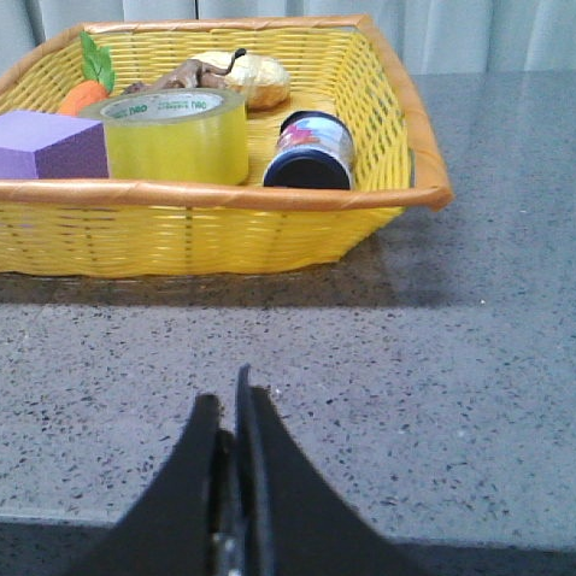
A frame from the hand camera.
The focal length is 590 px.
**The yellow basket located at [100, 228] within 39 centimetres of the fingers' ends?
(a) No (b) Yes**
(b) Yes

**In this picture, how far from the camera is the carrot located at [95, 89]?
(a) 104.1 centimetres (b) 10.6 centimetres (c) 22.7 centimetres (d) 48.6 centimetres**
(d) 48.6 centimetres

**so is the carrot located at [95, 89] left of the tool tip or what
(a) No (b) Yes**
(b) Yes

**Would the tape located at [175, 133] remain out ahead of the end effector after it moves 20 centimetres forward?
(a) No (b) Yes**
(b) Yes

**How far apart are the fingertips and the purple block located at [17, 144]?
(a) 4.5 centimetres (b) 13.2 centimetres (c) 22.5 centimetres (d) 7.7 centimetres**
(c) 22.5 centimetres

